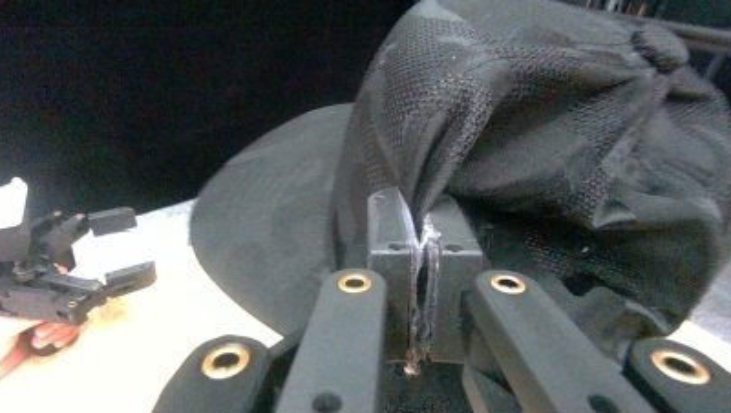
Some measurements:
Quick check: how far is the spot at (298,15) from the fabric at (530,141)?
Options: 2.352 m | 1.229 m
1.229 m
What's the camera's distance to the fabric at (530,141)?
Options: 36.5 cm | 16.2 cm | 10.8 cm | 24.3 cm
10.8 cm
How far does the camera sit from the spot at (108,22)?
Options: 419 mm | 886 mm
886 mm
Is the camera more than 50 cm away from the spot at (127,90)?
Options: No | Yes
Yes
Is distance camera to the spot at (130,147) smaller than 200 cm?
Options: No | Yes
Yes
